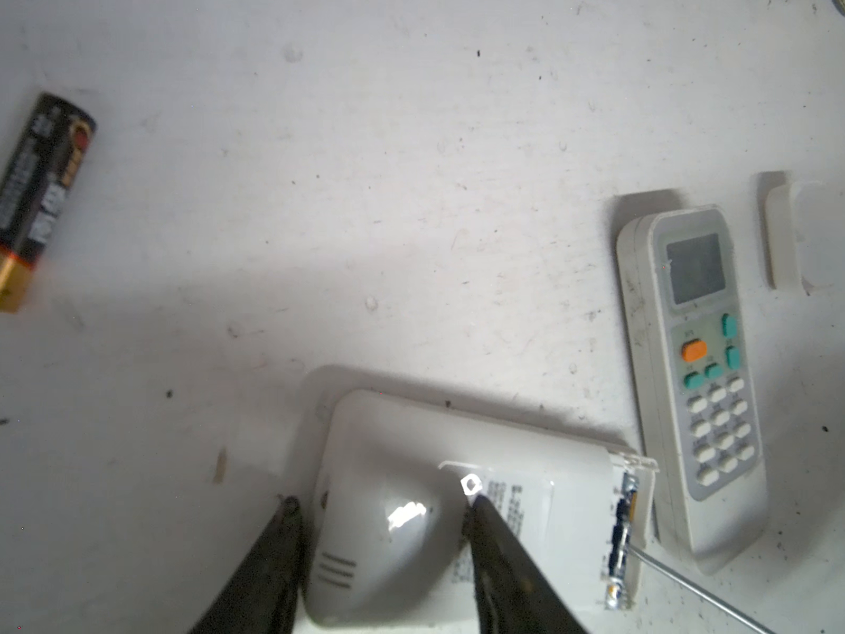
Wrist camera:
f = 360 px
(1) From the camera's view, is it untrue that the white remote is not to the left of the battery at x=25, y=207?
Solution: no
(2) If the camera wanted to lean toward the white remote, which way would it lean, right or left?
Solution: right
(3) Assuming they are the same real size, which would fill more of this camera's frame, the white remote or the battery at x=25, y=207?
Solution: the battery
